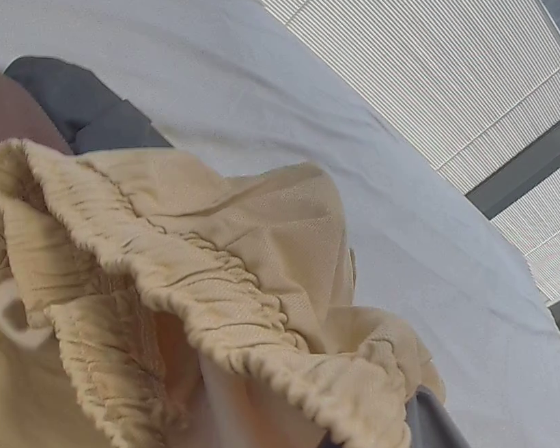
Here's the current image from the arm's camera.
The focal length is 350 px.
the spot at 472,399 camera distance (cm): 42.2
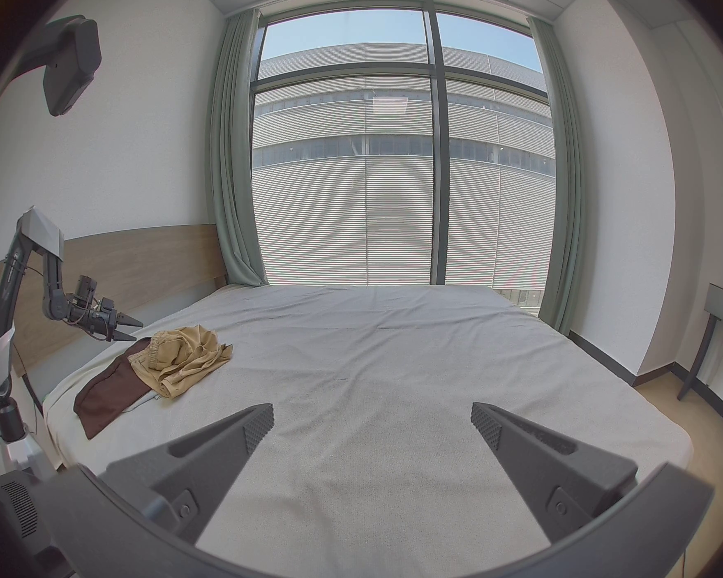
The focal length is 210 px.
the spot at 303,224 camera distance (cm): 149.4
